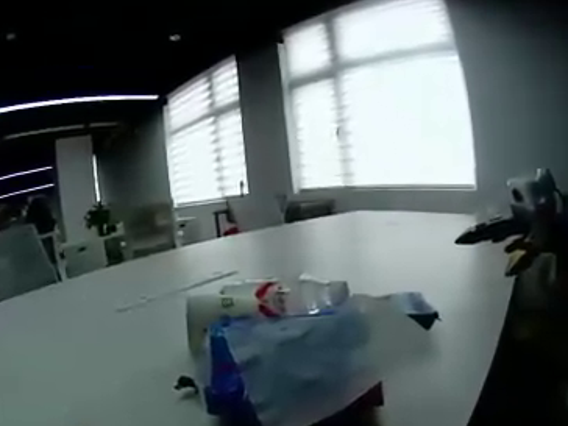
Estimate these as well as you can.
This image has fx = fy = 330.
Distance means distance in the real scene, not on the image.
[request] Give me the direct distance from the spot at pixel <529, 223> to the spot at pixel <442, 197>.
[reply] 2.07 meters.
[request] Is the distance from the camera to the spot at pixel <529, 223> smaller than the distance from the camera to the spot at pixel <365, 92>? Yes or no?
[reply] Yes.
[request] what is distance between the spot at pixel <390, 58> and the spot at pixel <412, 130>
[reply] 0.68 meters.
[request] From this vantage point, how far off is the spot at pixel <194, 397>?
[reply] 0.27 meters.
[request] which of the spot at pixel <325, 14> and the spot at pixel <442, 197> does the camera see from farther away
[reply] The spot at pixel <325, 14>.
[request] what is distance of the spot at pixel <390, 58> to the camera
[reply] 2.53 meters.
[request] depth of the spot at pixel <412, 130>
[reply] 2.50 meters.
